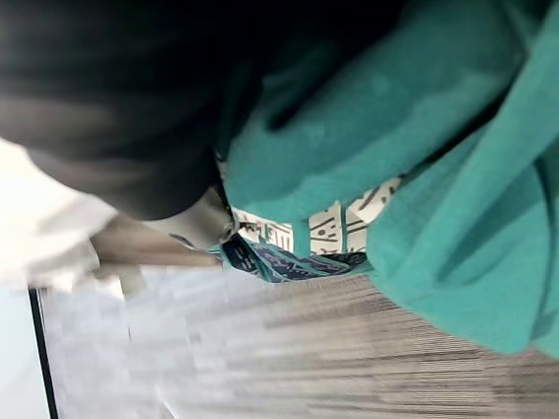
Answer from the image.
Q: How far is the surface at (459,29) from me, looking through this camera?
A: Its depth is about 6.3 centimeters.
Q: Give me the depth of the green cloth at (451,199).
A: Its depth is about 5.8 centimeters.
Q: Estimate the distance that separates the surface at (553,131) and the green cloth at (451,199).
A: About 2.1 centimeters, straight-line.
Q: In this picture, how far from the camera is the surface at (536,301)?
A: Roughly 6.9 centimeters from the viewpoint.
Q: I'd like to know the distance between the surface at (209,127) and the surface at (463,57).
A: Close to 6.1 centimeters.
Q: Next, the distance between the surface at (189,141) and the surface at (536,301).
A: They're about 9.0 centimeters apart.
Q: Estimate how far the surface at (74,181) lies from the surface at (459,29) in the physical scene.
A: It comes to 9.0 centimeters.
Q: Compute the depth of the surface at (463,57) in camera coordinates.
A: I'd estimate 6.4 centimeters.
